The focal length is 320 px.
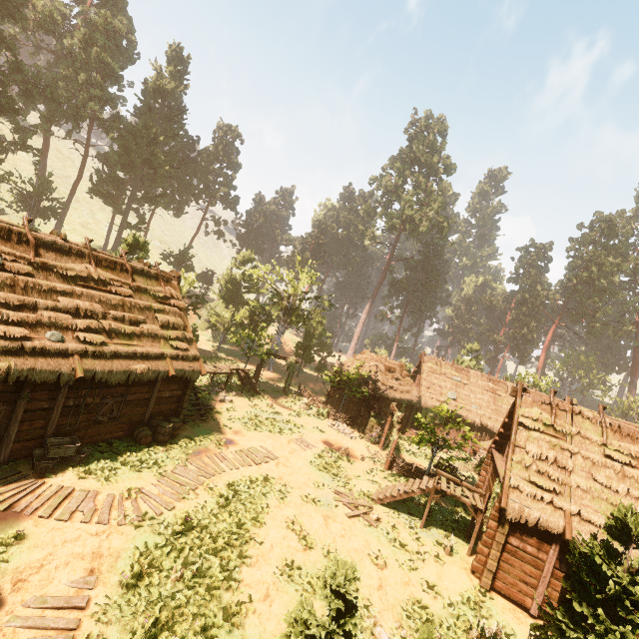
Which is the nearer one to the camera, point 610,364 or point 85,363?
point 85,363

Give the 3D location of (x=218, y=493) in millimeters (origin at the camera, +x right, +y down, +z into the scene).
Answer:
(-4131, 7102, 13023)

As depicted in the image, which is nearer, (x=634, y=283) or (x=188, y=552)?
(x=188, y=552)

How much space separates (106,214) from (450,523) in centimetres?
8197

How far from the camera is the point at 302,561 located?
1132 centimetres

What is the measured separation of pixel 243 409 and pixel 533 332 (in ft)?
201

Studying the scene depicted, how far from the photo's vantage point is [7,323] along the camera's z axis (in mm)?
10625

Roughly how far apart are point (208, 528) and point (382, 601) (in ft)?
21.5

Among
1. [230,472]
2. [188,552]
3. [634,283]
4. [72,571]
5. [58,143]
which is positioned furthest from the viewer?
[58,143]

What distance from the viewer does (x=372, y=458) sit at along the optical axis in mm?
22078

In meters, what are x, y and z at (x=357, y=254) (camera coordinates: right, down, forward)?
(9.25, -15.74, 76.88)

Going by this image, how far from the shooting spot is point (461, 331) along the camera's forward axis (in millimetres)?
73938

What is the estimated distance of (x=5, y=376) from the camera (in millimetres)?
10031

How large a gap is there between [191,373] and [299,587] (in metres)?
10.5

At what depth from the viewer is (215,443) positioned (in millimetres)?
17031

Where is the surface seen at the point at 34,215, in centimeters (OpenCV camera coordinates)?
(-3415, -1250, 3828)

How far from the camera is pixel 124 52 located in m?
40.9

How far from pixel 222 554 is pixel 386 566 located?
6.43 meters

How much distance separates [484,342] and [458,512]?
5786 cm

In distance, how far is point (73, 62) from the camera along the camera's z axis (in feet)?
131

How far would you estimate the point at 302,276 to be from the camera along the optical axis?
38.8 metres

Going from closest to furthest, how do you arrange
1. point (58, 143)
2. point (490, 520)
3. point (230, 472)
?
point (490, 520)
point (230, 472)
point (58, 143)

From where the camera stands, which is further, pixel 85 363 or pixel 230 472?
pixel 230 472
